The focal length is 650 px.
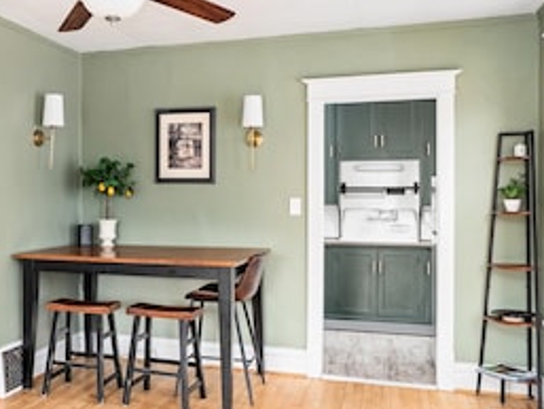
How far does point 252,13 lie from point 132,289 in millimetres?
2287

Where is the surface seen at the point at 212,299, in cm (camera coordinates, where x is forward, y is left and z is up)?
(414, 40, -61)

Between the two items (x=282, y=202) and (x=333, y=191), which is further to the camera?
(x=333, y=191)

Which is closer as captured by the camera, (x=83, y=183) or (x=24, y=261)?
(x=24, y=261)

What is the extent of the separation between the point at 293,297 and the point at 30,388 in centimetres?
196

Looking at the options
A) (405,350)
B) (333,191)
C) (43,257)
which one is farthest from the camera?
(333,191)

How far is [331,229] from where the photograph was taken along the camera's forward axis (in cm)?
697

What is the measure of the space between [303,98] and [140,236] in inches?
64.7

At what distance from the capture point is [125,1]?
2.22 meters

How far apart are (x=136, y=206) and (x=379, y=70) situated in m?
2.07

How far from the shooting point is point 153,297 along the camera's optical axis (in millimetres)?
5014

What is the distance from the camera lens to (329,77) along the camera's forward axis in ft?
15.7

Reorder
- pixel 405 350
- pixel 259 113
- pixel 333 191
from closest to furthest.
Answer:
1. pixel 259 113
2. pixel 405 350
3. pixel 333 191

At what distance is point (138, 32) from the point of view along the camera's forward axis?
15.1 ft

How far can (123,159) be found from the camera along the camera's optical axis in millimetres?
5057

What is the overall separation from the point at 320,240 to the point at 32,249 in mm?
2056

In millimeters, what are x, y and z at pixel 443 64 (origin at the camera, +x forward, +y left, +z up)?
(4640, -1105, 934)

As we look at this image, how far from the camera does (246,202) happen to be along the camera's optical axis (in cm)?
492

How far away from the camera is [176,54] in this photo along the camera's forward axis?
16.4ft

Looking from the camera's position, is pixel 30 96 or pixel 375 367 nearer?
pixel 30 96

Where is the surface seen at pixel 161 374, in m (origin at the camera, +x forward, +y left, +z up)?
(4.02, 0.71, -1.07)

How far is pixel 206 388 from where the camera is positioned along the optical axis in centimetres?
431

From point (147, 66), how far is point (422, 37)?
2.01 metres
